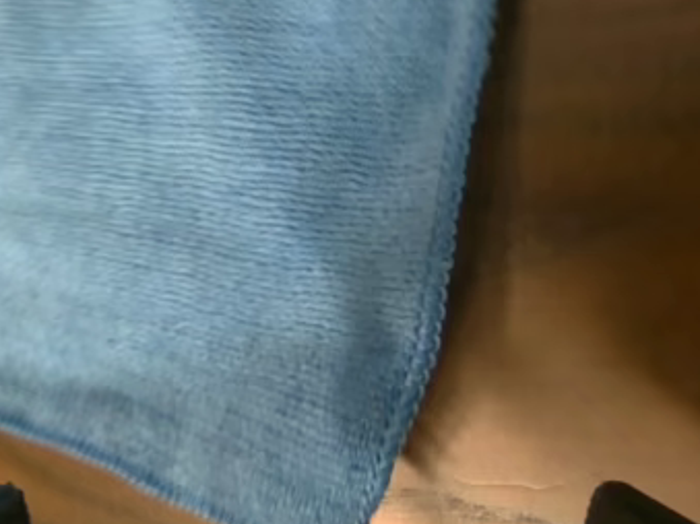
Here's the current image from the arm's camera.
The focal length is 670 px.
**Question:** Is the spot at column 579, row 362 out past 8 centimeters from the camera? Return a boolean.
**Answer:** True

**Question:** In this image, which is closer: the spot at column 133, row 426 or the spot at column 599, row 172?
**Answer:** The spot at column 599, row 172.

**Question:** Depth estimate for the spot at column 341, row 463, please.
**Answer:** 14.3 centimeters.

**Question:** Range to the spot at column 343, row 44?
**Answer:** 14.5 centimeters.

**Question:** Please compare the spot at column 587, row 489 and the spot at column 269, row 170 and say which is nearer to the camera.
**Answer:** The spot at column 587, row 489.

**Question:** Using depth, how far is the spot at column 599, row 172 from the spot at column 341, row 463?
**Answer:** 7.8 centimeters.

